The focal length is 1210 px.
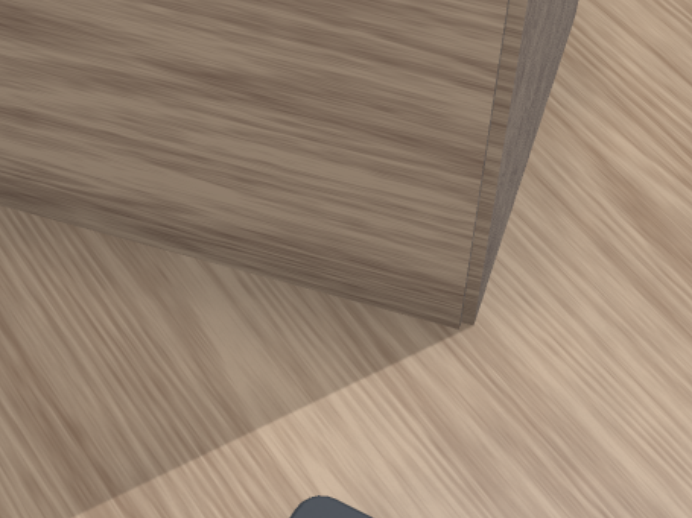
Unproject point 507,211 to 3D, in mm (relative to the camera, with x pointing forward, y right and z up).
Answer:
(471, 63, 18)

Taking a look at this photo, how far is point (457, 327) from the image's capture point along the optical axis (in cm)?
45.4

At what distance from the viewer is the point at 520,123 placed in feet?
1.390

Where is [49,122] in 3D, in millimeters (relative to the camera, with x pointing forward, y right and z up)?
(440, -105, 48)

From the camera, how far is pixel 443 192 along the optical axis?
15.75 inches

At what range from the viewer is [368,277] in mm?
448

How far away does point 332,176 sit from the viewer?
1.353 ft

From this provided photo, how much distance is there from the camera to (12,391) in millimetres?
436

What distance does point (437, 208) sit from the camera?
1.336ft

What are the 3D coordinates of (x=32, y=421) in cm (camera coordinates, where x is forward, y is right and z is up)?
(42.8, -10.9, -5.7)

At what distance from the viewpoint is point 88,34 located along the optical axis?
0.399m

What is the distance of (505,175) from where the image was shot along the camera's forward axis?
1.371 feet
